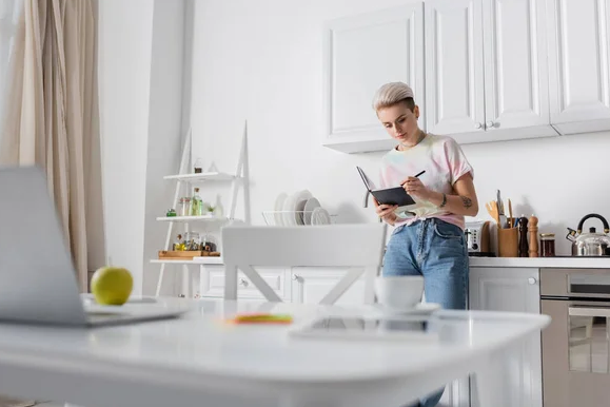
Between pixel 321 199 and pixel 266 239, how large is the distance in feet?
6.71

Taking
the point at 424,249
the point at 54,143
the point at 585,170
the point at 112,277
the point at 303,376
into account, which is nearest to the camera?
the point at 303,376

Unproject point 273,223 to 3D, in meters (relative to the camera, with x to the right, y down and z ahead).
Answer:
(-0.19, 0.12, 3.63)

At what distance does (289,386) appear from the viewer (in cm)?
45

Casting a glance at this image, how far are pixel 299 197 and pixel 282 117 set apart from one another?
64cm

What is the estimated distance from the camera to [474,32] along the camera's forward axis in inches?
119

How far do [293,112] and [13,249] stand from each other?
315cm

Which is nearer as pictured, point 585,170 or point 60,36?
point 585,170

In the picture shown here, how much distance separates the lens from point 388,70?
3196 millimetres

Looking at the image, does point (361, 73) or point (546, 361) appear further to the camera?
point (361, 73)

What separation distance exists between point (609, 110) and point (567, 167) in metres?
0.44

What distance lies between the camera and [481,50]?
300 centimetres

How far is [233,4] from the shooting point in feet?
13.7

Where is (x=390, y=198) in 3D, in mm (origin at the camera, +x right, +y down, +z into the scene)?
(315, -18, 2263)

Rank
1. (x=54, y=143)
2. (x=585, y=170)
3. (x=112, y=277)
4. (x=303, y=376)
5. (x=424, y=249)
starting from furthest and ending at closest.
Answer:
(x=54, y=143)
(x=585, y=170)
(x=424, y=249)
(x=112, y=277)
(x=303, y=376)

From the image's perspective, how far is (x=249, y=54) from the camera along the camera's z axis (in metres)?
4.06

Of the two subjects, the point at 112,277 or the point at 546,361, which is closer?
the point at 112,277

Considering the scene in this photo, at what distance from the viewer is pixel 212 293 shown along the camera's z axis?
132 inches

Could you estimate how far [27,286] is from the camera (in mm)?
796

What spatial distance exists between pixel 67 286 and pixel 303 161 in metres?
3.06

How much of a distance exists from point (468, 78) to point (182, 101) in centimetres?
207

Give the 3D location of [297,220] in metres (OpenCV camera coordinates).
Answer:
(-0.04, 0.10, 3.46)

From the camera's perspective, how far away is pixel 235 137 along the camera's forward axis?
403cm
